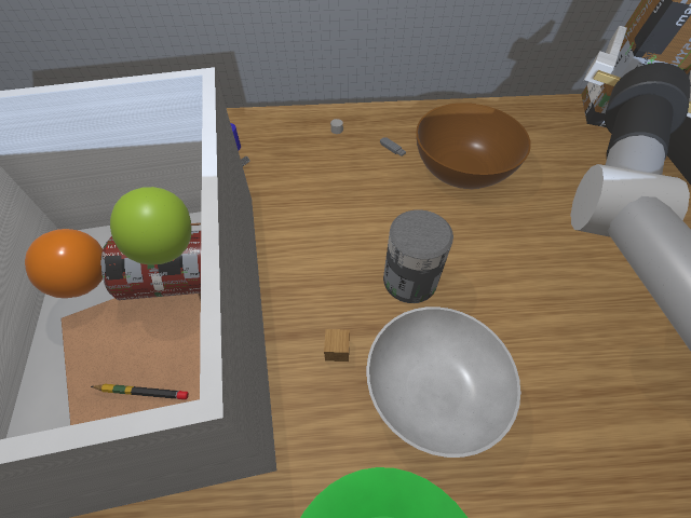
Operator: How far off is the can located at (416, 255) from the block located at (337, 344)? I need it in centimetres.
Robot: 13.9 cm
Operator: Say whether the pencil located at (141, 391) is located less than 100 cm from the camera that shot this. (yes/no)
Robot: yes
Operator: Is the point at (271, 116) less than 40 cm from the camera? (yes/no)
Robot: no
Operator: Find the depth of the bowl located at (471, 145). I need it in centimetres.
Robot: 69.9 cm
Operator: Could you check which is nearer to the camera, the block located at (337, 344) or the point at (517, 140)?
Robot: the block located at (337, 344)
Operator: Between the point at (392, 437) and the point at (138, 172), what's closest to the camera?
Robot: the point at (392, 437)
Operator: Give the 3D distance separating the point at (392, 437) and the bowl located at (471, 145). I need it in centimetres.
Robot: 50.6 cm
